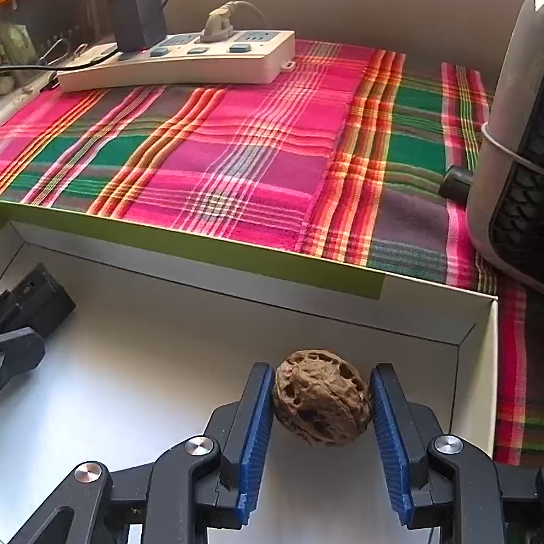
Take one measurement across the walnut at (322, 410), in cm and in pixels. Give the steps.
Actual size: about 2.9 cm
Opposite edges: (322, 349), (322, 445)
Size in the image = 445 - 349 = 96 px
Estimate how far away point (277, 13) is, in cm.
37.3
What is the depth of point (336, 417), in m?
0.10
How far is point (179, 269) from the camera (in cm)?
14.4
